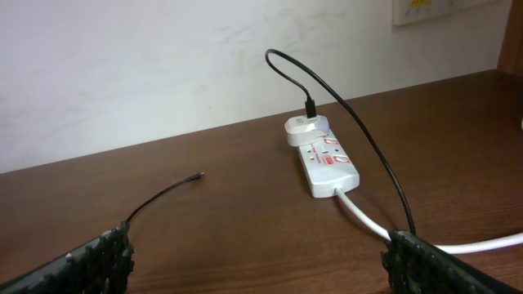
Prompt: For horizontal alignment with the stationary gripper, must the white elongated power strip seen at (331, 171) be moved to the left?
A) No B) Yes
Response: B

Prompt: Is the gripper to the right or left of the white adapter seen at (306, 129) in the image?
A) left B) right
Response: A

